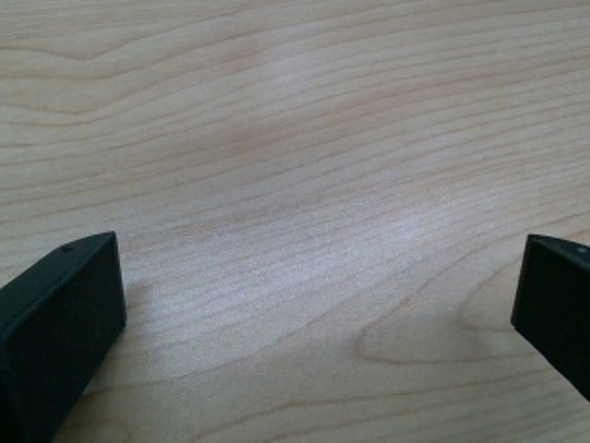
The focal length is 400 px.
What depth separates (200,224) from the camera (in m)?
0.110

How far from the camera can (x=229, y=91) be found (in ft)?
0.438

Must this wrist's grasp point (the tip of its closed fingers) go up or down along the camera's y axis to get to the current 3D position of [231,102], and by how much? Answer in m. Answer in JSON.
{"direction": "up", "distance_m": 0.047}

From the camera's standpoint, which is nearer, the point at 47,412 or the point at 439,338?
the point at 47,412

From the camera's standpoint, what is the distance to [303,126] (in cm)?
12.9

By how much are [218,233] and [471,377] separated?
0.073 metres

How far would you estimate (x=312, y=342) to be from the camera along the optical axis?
3.86 inches

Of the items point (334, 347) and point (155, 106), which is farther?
point (155, 106)

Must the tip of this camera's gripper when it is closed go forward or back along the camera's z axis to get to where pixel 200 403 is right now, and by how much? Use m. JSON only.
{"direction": "back", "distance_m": 0.025}

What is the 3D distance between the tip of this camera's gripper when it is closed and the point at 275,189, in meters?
0.021

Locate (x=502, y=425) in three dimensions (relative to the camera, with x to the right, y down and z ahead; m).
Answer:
(0.048, 0.047, 0.094)

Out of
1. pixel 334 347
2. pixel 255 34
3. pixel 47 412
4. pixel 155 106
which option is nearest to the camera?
pixel 47 412

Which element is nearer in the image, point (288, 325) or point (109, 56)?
point (288, 325)

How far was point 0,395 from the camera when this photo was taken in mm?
53

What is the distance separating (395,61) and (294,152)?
58 millimetres

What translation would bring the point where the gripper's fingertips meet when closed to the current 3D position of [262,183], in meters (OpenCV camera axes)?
(-0.015, -0.019, 0.004)

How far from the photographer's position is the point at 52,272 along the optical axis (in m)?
0.066

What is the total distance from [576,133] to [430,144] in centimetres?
5.4

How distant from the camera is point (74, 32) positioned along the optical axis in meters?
0.140

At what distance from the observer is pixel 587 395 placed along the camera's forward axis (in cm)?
7.1

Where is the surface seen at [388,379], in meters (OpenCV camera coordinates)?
(0.022, 0.038, 0.096)

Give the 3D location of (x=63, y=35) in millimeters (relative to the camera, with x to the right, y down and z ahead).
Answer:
(-82, -66, 138)

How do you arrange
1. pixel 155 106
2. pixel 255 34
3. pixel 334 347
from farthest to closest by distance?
pixel 255 34
pixel 155 106
pixel 334 347

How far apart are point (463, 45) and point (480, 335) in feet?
0.370

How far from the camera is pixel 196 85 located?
133 millimetres

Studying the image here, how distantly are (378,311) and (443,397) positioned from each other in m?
0.024

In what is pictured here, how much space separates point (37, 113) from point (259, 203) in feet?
0.249
